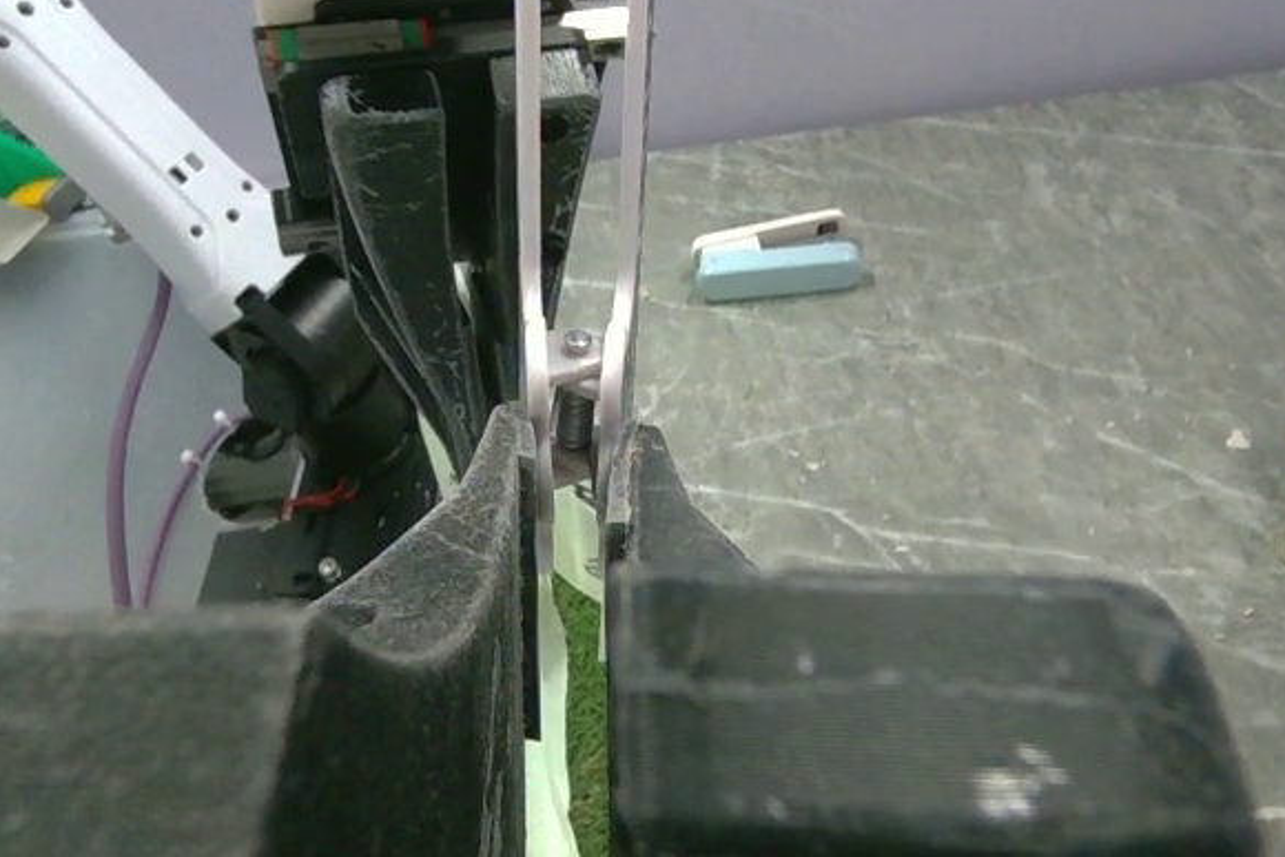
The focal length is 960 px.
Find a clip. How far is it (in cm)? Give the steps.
Position in the image: (765, 260)
Edge pixels: (695, 272), (855, 245)
Apparent size = √((855 − 695)² + (272 − 245)²) = 162 px
Physical size ≈ 10.3 cm
Distance from the camera = focal length × physical size / apparent size = 960 × 10.3 / 162 = 61.0 cm
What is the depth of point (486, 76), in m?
0.188
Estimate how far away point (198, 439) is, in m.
0.607
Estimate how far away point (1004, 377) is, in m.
0.553
